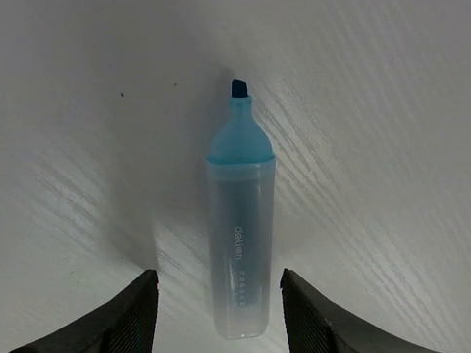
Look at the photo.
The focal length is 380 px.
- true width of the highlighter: 2.4 centimeters
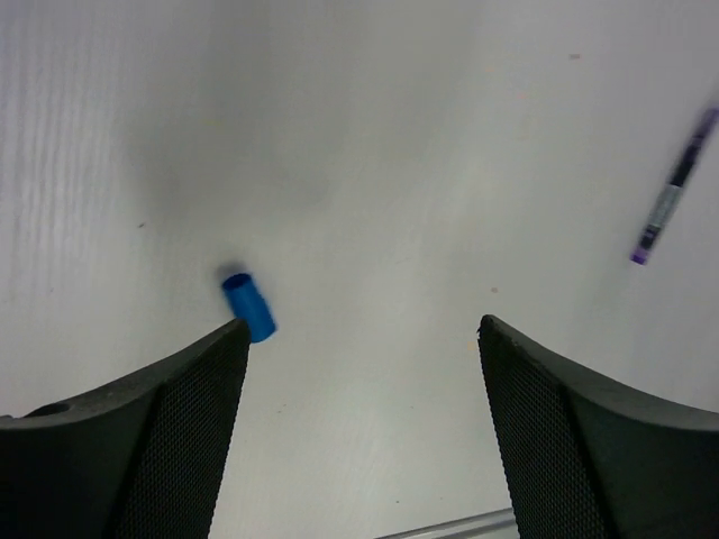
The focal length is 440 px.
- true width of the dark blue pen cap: 1.4 centimeters
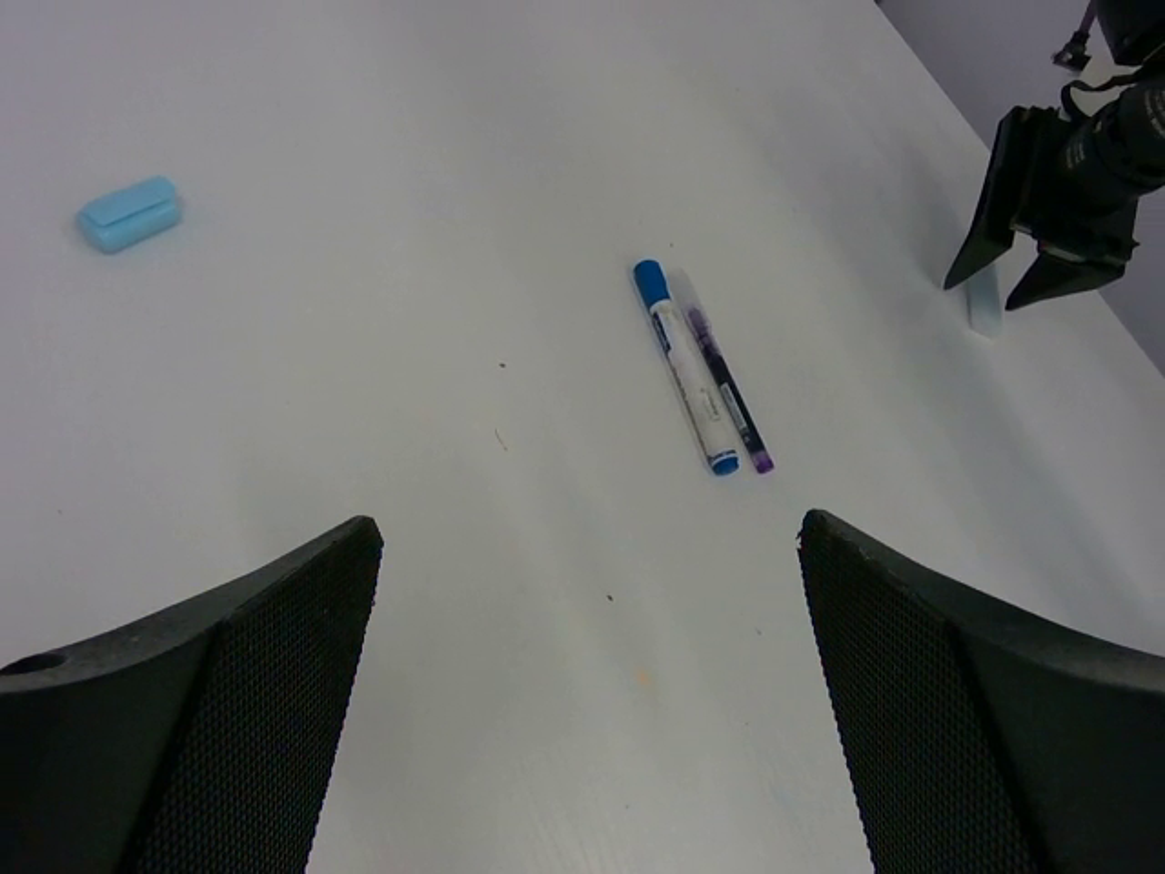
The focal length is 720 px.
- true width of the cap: 2.5 centimeters
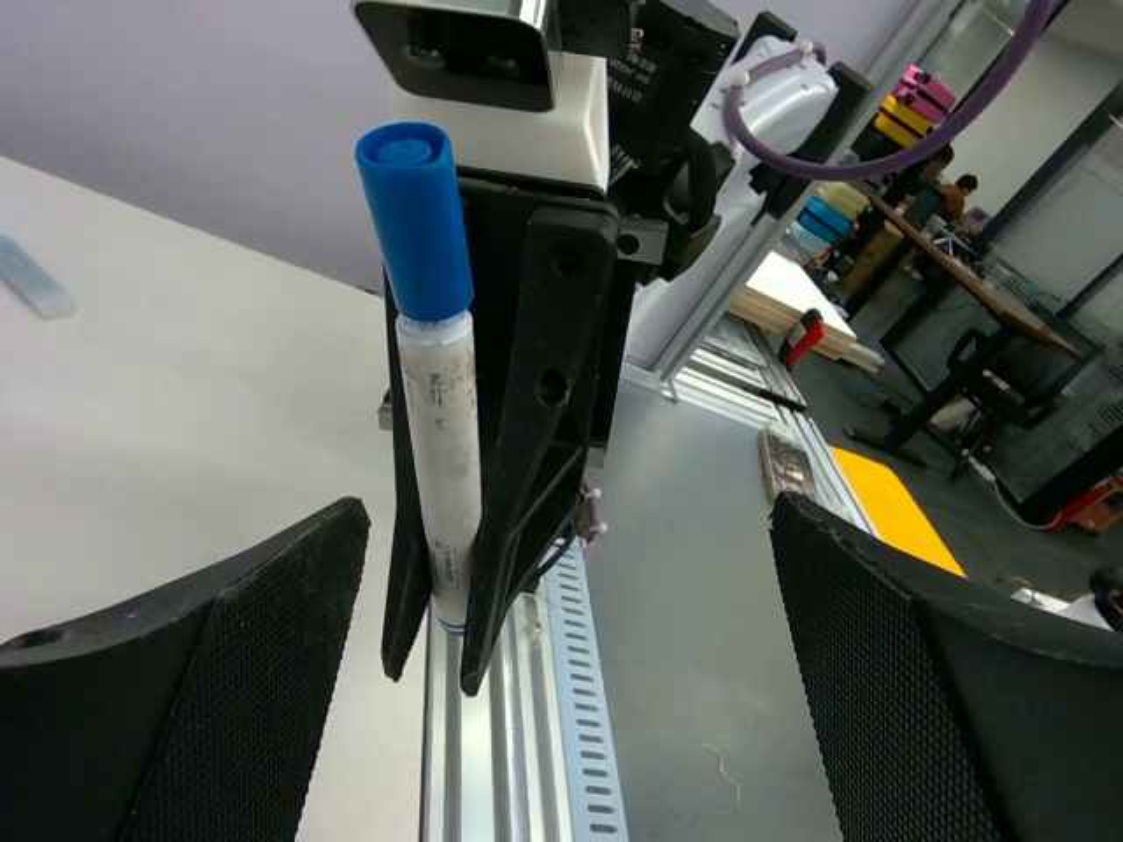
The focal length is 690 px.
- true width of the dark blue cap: 1.5 centimeters
